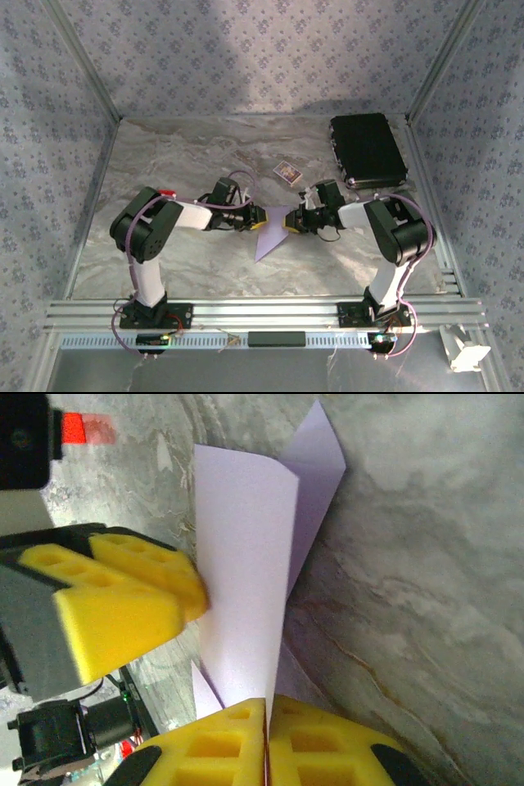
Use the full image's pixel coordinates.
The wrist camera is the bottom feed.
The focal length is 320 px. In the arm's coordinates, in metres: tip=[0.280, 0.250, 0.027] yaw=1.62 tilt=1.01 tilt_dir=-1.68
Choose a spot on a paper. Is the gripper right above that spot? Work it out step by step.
Paper: at (246, 558)
Spot straight below the gripper: (301, 695)
Error right in the image ≈ -0.020 m
Error up in the image ≈ 0.041 m
Image right, in the arm's axes = (cos(yaw), sin(yaw)) = (cos(1.62), sin(1.62)) = (-0.049, 0.999)
Image up, in the arm's axes = (-sin(yaw), cos(yaw)) = (-0.999, -0.049)
Move = error right * image right + error up * image up = -0.020 * (-0.049, 0.999) + 0.041 * (-0.999, -0.049) = (-0.040, -0.022) m
New position = tip + move = (0.280, 0.250) + (-0.040, -0.022) = (0.240, 0.228) m
Distance to move = sqrt((-0.040)^2 + (-0.022)^2) = 0.046 m
Lined up (within 0.02 m)? 0.046 >= 0.02, so no
